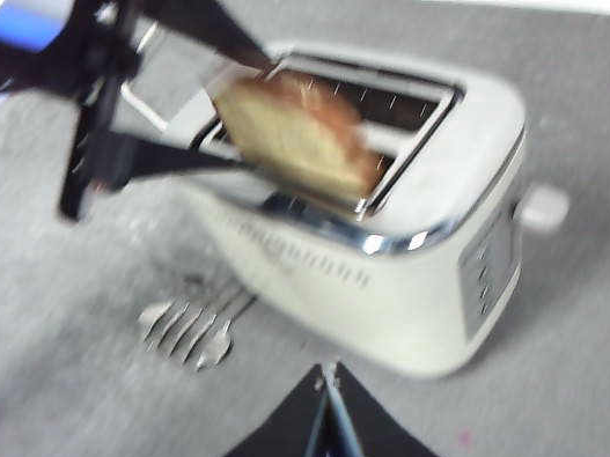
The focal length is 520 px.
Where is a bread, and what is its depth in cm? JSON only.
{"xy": [292, 127], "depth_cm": 29.9}
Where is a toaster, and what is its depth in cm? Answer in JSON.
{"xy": [403, 274], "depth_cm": 29.7}
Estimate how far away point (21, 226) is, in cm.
68.5
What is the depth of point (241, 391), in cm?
46.1
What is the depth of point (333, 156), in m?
0.296
